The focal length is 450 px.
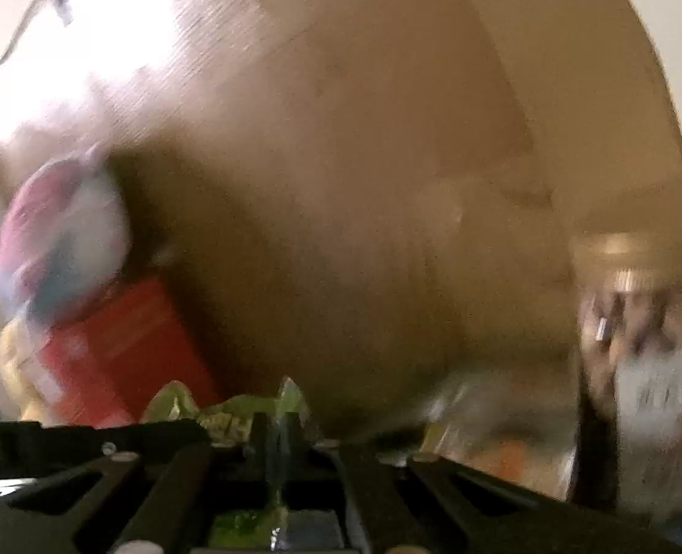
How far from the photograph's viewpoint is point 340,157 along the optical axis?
0.284 m

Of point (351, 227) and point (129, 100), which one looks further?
point (129, 100)

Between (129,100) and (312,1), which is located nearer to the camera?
(312,1)

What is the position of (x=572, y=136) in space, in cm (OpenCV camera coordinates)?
(12.7, -7.7, 21.6)

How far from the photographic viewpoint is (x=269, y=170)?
1.026 ft

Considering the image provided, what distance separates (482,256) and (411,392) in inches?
4.64

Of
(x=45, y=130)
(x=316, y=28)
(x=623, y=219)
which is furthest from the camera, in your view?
(x=45, y=130)

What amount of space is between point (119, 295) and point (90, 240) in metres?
0.053

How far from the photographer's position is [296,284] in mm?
349

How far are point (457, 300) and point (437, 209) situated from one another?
0.204ft

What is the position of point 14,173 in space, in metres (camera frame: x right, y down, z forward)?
(-0.431, -0.153, 0.486)

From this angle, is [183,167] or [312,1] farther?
[183,167]

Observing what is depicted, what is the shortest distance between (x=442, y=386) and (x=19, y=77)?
0.549 meters

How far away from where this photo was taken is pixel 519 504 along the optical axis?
67 millimetres

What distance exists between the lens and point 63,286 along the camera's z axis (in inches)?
12.40

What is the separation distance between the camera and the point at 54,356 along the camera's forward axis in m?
0.328

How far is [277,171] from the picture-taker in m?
0.310

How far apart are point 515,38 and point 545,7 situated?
0.026 metres

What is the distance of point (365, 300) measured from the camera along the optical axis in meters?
0.326

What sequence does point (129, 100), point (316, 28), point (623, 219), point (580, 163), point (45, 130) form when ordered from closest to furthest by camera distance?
point (623, 219) < point (580, 163) < point (316, 28) < point (129, 100) < point (45, 130)

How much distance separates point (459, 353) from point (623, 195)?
0.510ft

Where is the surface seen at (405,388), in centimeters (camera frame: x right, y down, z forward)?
(5.1, 8.4, 33.9)

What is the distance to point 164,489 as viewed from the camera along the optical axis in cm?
6.9
